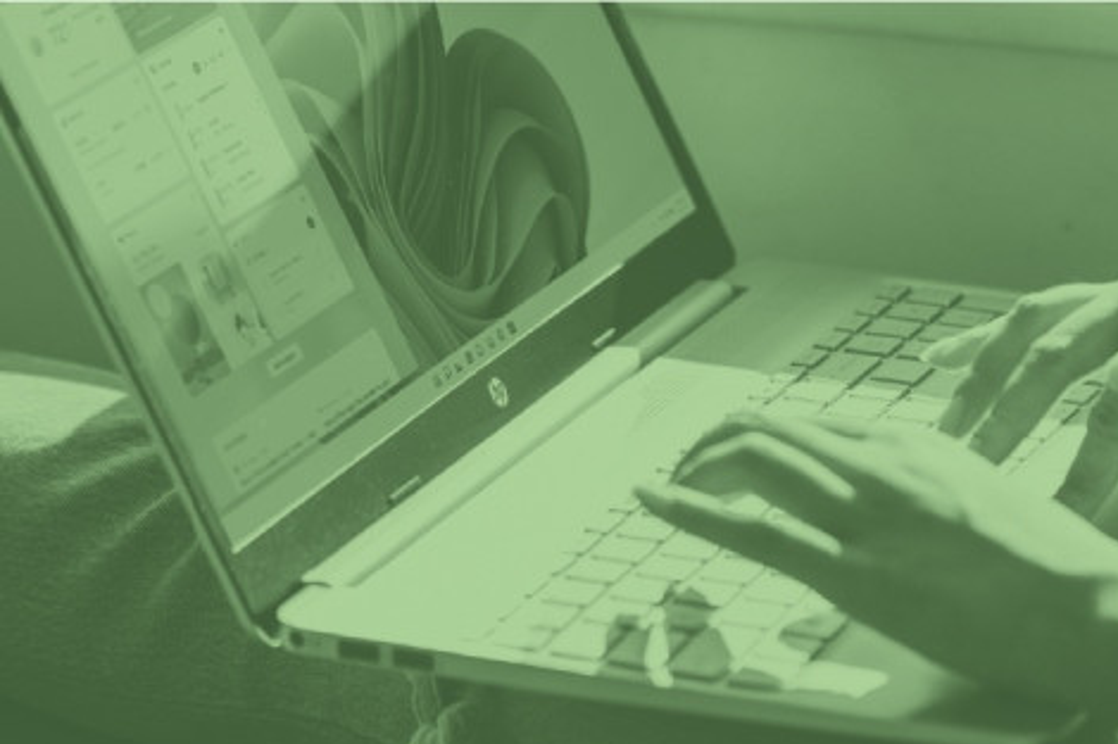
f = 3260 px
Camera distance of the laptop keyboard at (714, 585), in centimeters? Its depth is about 134.5 cm.
